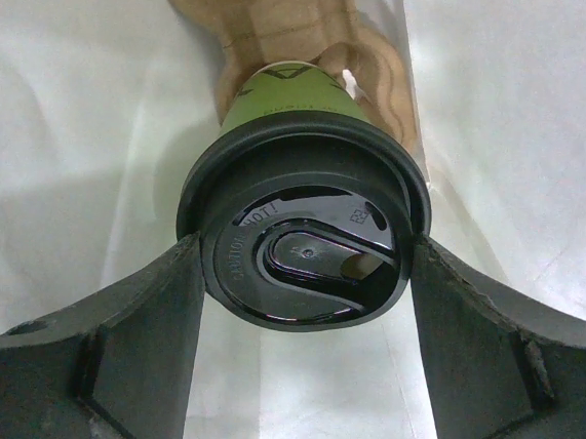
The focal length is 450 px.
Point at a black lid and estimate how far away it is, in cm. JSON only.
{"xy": [305, 205], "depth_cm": 13.3}
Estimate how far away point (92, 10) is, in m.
0.22
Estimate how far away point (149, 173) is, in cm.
26.8
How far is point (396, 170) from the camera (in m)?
0.14
